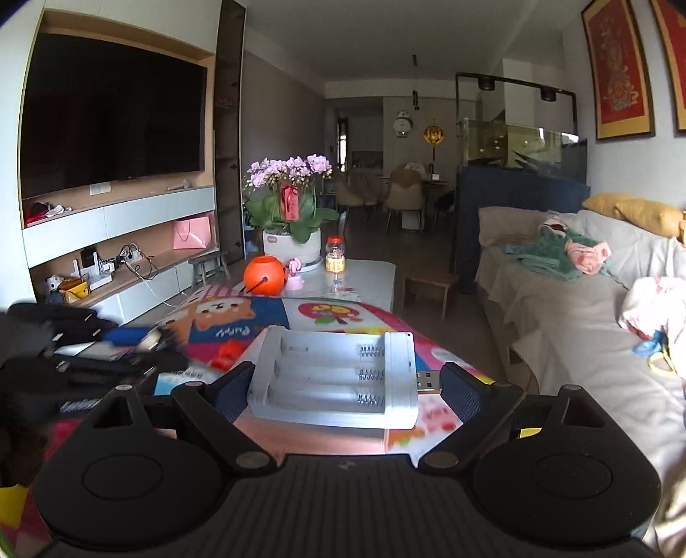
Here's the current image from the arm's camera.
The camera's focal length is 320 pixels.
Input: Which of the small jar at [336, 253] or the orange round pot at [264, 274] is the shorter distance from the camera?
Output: The orange round pot
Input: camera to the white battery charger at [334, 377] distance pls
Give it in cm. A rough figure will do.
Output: 12cm
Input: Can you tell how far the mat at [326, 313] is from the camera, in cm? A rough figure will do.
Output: 65cm
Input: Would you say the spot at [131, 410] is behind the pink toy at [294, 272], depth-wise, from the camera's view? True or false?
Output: False
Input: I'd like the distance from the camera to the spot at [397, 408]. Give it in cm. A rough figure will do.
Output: 10cm
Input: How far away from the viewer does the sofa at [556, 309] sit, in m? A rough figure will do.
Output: 0.86m
